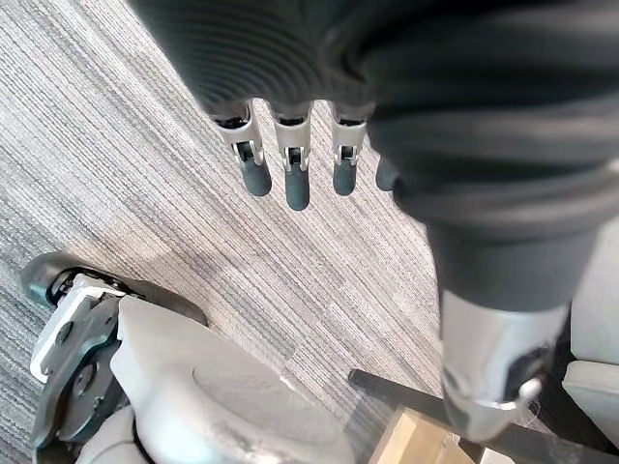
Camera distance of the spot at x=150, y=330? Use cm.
Approximately 14.0 cm

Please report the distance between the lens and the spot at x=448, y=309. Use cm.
Approximately 6.8 cm

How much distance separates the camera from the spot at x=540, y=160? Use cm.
Approximately 4.6 cm

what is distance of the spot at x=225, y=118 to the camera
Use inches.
Approximately 4.5 in

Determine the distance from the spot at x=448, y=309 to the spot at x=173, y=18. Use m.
Approximately 0.081 m

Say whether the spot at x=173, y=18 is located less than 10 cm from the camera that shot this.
Yes

